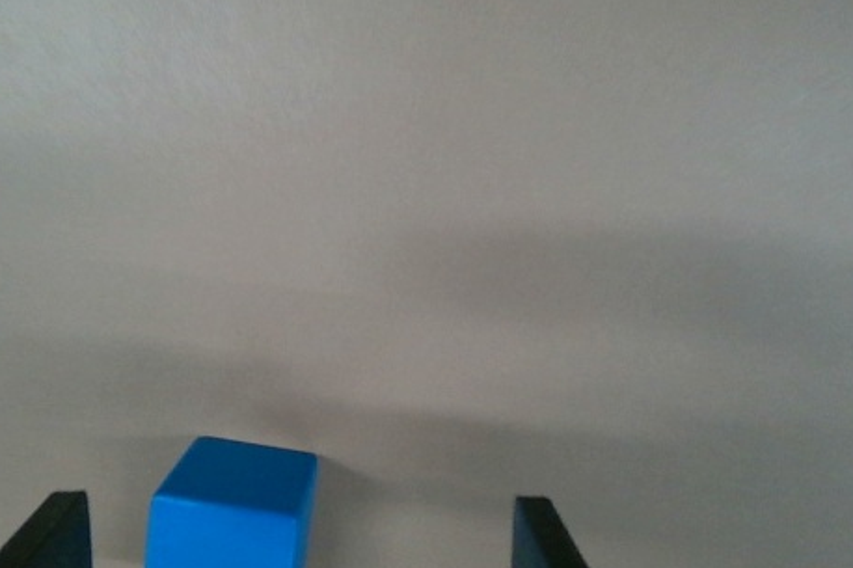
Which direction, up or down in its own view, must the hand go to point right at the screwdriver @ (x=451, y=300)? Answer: The camera can't see the screwdriver from here.
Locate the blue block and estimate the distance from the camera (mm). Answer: (x=228, y=540), 225 mm
